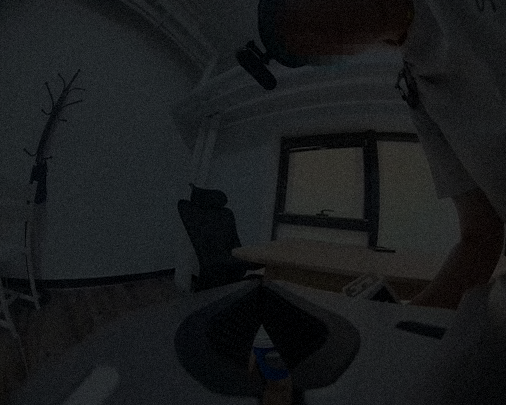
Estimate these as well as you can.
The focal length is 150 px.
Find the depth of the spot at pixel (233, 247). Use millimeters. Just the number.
1053
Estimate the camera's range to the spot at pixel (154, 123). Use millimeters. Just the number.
1427
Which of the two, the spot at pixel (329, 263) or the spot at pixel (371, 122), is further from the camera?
spot at pixel (371, 122)
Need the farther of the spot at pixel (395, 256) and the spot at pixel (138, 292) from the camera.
spot at pixel (138, 292)
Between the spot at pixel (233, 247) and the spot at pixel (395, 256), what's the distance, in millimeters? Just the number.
957
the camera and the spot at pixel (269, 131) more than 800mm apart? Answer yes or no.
Yes
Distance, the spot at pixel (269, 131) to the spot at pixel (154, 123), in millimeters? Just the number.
1249
